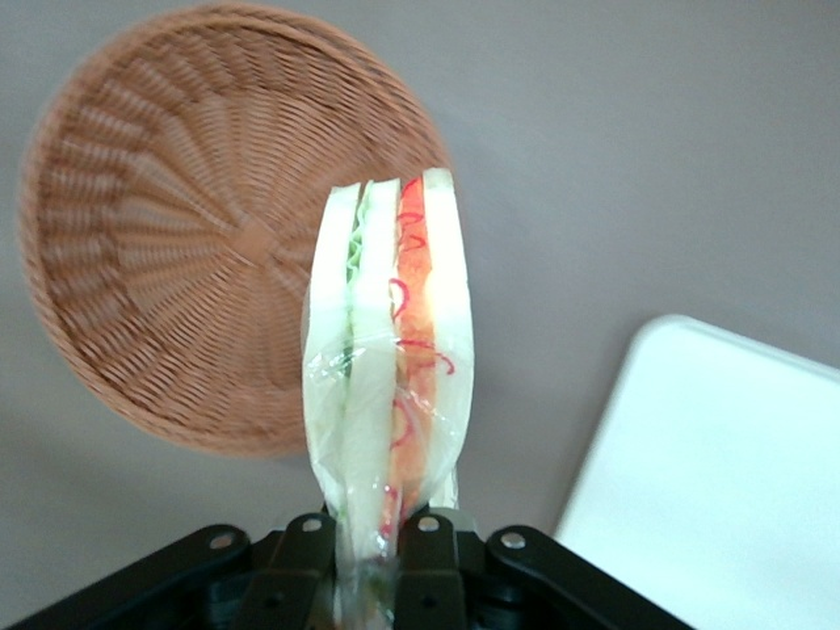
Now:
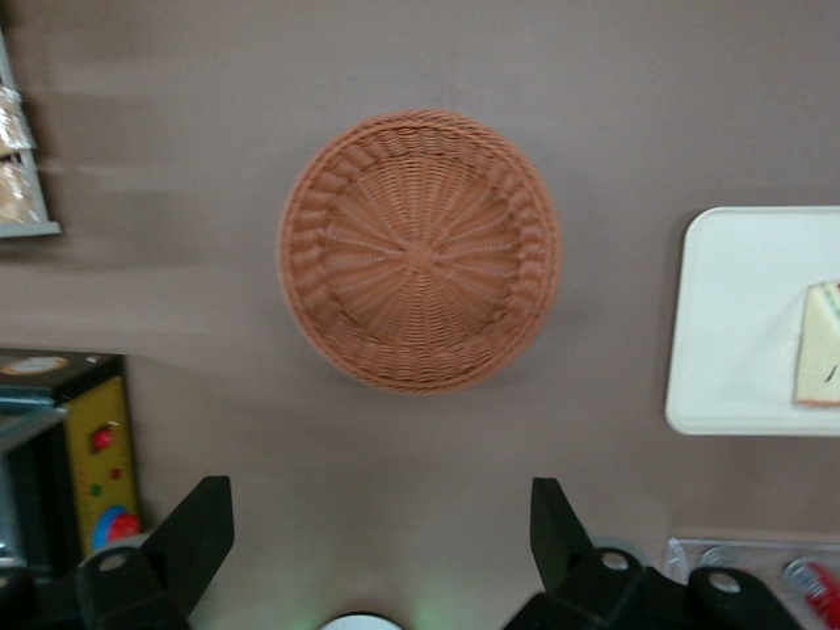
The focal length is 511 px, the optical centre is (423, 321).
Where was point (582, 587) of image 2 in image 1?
on the gripper
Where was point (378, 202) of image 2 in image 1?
[224, 145]
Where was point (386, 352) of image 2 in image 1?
[164, 366]
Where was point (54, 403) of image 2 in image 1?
out of view
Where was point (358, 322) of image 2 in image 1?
[139, 309]
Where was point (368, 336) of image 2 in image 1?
[146, 335]
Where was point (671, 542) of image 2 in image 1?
out of view
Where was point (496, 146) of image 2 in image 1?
[408, 113]
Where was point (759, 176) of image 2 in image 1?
[746, 294]
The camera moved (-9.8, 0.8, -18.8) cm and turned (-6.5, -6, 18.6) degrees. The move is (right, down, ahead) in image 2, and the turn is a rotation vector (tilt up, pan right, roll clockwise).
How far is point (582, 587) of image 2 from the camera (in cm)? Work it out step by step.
Match in image 1: it moves with the camera, so can't triangulate
Depth ≈ 9.7 cm
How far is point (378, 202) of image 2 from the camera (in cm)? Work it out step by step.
Match in image 1: (224, 145)
Lens distortion: small
Without the rotation = (224, 145) rotated by (6.5, 6, -18.6) degrees = (222, 152)
Disparity in x = 222 - 378 = -156 px
Pixels from centre = 222 - 423 = -201 px
Depth = (focal length * move right - pixels from centre * move ahead) / disparity = (511 * (-9.8) - (-201) * (-18.8)) / (-156) = (-5007.8 - 3778.8) / (-156) = -8786.6 / (-156) = 56.3 cm
